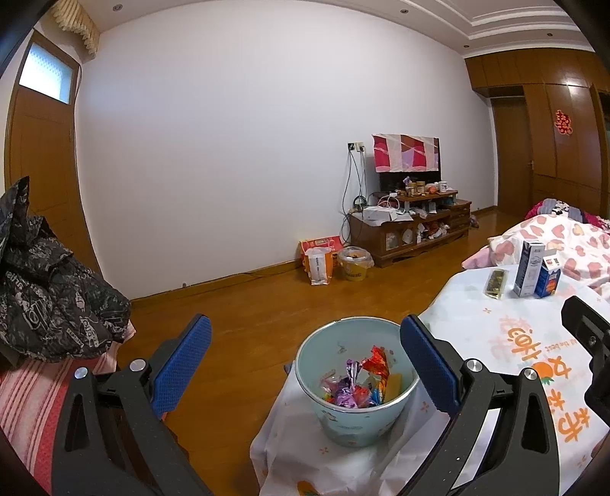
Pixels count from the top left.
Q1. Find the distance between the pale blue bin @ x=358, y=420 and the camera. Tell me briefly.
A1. Along the camera's viewing axis, the pale blue bin @ x=358, y=420 is 28.2 centimeters out.

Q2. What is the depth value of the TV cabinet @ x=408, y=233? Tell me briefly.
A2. The estimated depth of the TV cabinet @ x=408, y=233 from the camera is 196.8 centimeters.

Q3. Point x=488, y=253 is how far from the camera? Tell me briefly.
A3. The estimated depth of point x=488, y=253 from the camera is 93.7 centimeters.

